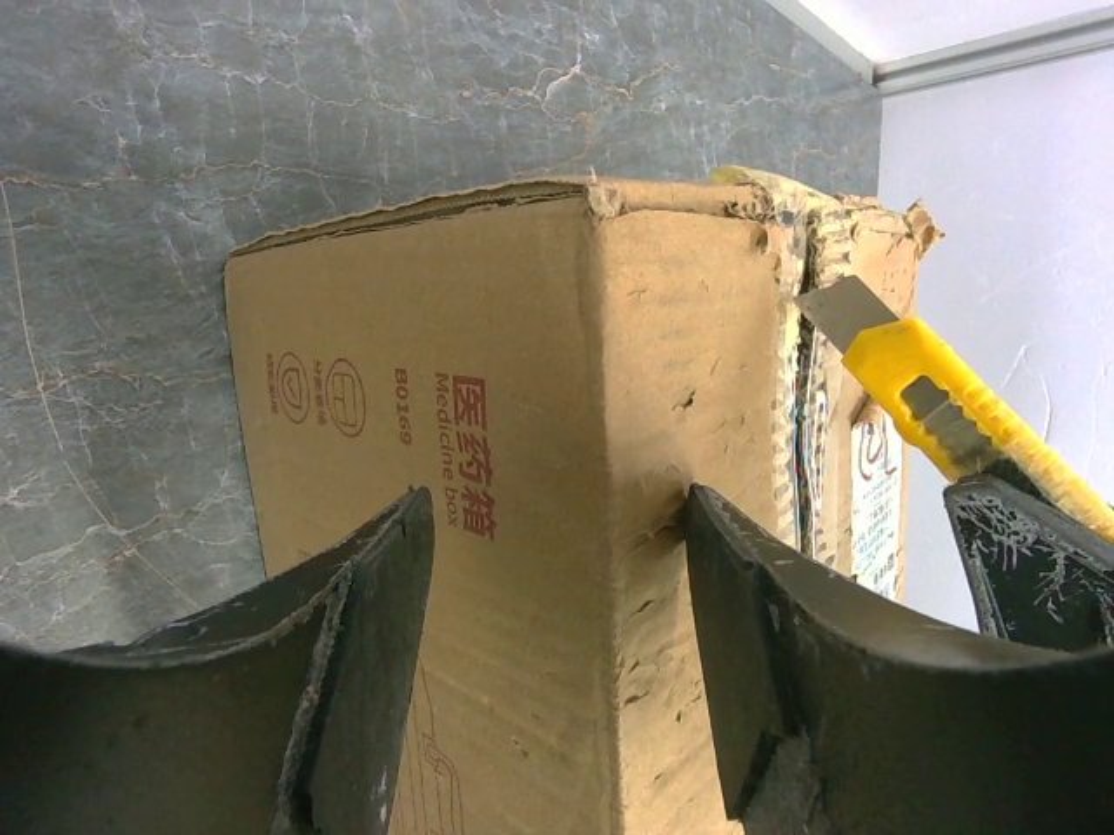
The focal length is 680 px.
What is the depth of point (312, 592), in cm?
9.0
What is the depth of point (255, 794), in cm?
6.6
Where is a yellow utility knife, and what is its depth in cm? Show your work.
Location: (937, 400)
Edges: (923, 452), (987, 388)
Size in the image = sqrt((987 - 923)^2 + (452 - 388)^2) = 91 px
Physical size ≈ 2.1 cm
Depth = focal length * physical size / size in the image = 680 * 2.1 / 91 = 15.7 cm
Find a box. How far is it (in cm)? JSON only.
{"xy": [554, 352], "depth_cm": 12.9}
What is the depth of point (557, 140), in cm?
37.0
